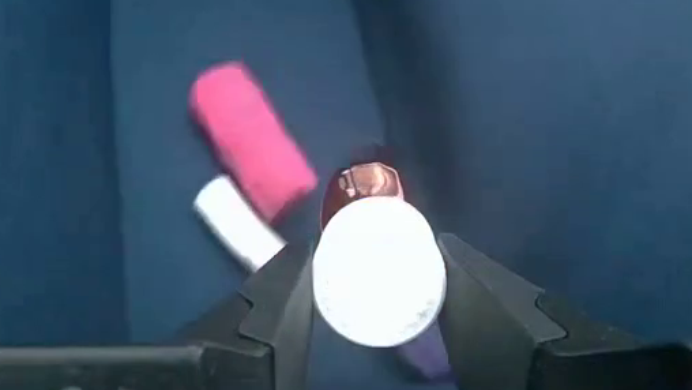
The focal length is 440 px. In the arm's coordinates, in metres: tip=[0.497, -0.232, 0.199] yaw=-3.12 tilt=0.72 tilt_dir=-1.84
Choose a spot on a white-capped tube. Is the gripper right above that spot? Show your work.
White-capped tube: pixel (379, 270)
Going straight down, the gripper lands at: (372, 249)
Offset right in the image ≈ -0.006 m
Offset up in the image ≈ -0.007 m
Image right, in the arm's axes = (cos(yaw), sin(yaw)) = (cos(-3.12), sin(-3.12)) = (-1.000, -0.022)
Image up, in the arm's axes = (-sin(yaw), cos(yaw)) = (0.022, -1.000)
Move = offset right * image right + offset up * image up = -0.006 * (-1.000, -0.022) + (-0.007) * (0.022, -1.000) = (0.006, 0.007) m
New position = tip + move = (0.497, -0.232) + (0.006, 0.007) = (0.503, -0.225) m
Distance to move = sqrt(0.006^2 + 0.007^2) = 0.009 m
Lined up (within 0.02 m)? 0.009 < 0.02, so yes
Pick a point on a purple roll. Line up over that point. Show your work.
Purple roll: pixel (424, 353)
Going straight down, the gripper lands at: (372, 249)
Offset right in the image ≈ 0.081 m
Offset up in the image ≈ -0.033 m
Image right, in the arm's axes = (cos(yaw), sin(yaw)) = (cos(-3.12), sin(-3.12)) = (-1.000, -0.022)
Image up, in the arm's axes = (-sin(yaw), cos(yaw)) = (0.022, -1.000)
Move = offset right * image right + offset up * image up = 0.081 * (-1.000, -0.022) + (-0.033) * (0.022, -1.000) = (-0.082, 0.031) m
New position = tip + move = (0.497, -0.232) + (-0.082, 0.031) = (0.415, -0.201) m
Distance to move = sqrt((-0.082)^2 + 0.031^2) = 0.088 m
Lined up before moving (within 0.02 m)? 0.088 >= 0.02, so no
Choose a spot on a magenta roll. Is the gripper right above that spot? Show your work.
Magenta roll: pixel (249, 138)
Going straight down, the gripper lands at: (372, 249)
Offset right in the image ≈ -0.024 m
Offset up in the image ≈ 0.096 m
Image right, in the arm's axes = (cos(yaw), sin(yaw)) = (cos(-3.12), sin(-3.12)) = (-1.000, -0.022)
Image up, in the arm's axes = (-sin(yaw), cos(yaw)) = (0.022, -1.000)
Move = offset right * image right + offset up * image up = -0.024 * (-1.000, -0.022) + 0.096 * (0.022, -1.000) = (0.026, -0.095) m
New position = tip + move = (0.497, -0.232) + (0.026, -0.095) = (0.523, -0.327) m
Distance to move = sqrt(0.026^2 + (-0.095)^2) = 0.098 m
Lined up (within 0.02 m)? 0.098 >= 0.02, so no
